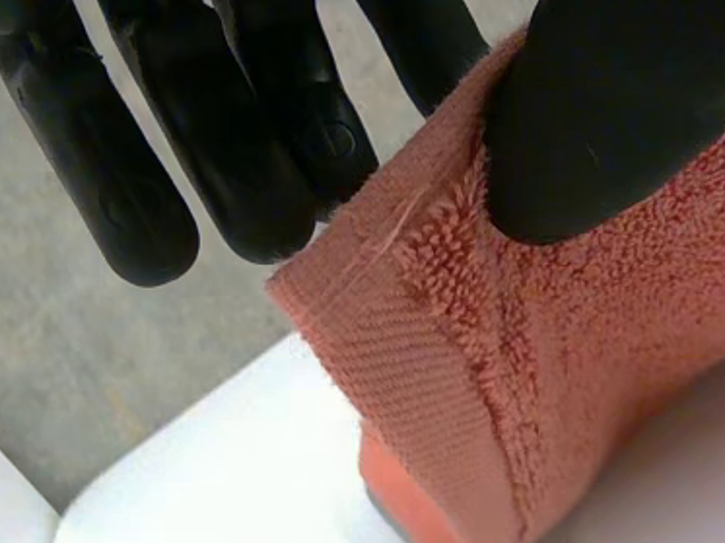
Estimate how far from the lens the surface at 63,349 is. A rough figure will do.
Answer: 24 in
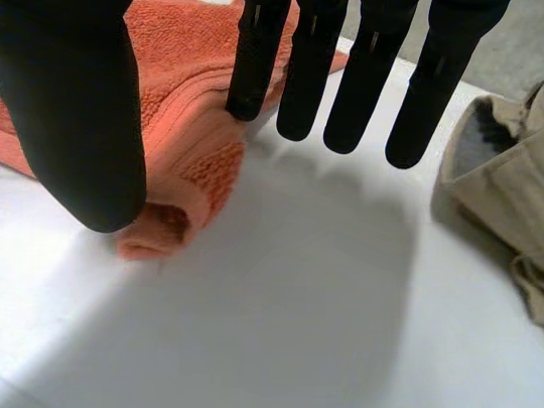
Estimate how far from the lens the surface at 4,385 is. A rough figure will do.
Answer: 4 in
